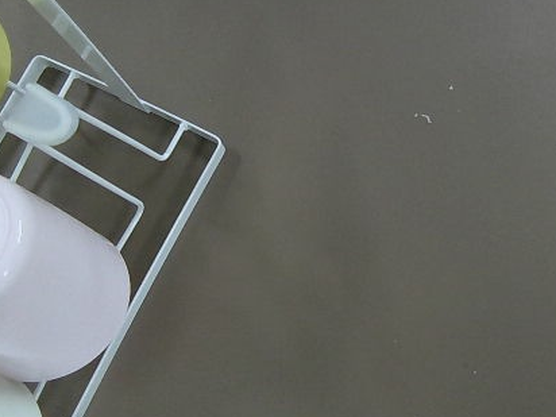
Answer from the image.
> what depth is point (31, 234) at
about 235 mm
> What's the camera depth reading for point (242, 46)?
about 410 mm
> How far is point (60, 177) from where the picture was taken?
about 399 mm
